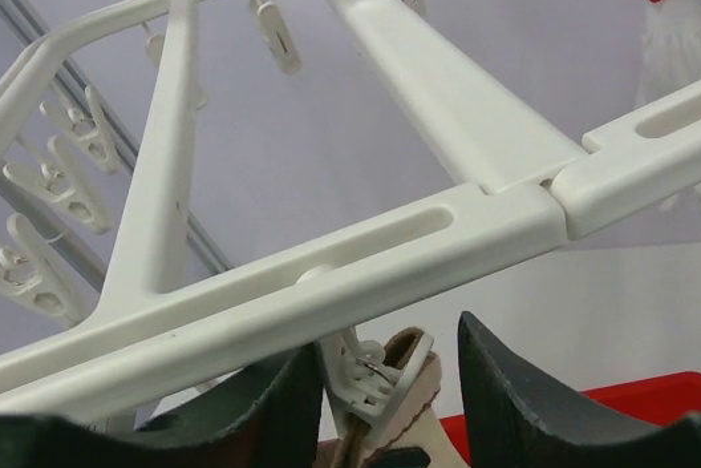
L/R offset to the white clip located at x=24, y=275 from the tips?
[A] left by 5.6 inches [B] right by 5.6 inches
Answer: A
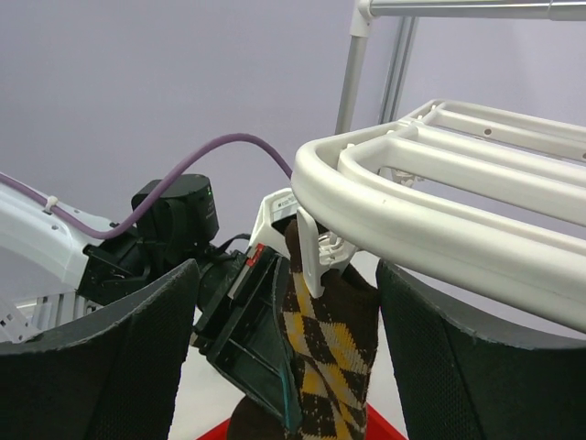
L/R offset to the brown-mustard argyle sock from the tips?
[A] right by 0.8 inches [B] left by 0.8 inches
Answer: A
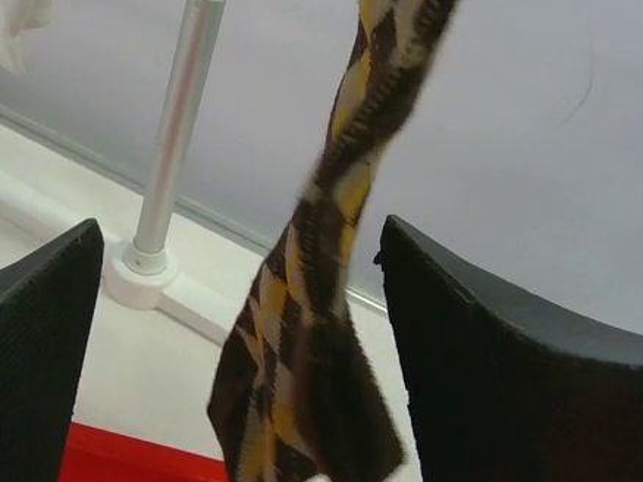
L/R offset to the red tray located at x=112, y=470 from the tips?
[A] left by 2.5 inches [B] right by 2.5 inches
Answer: A
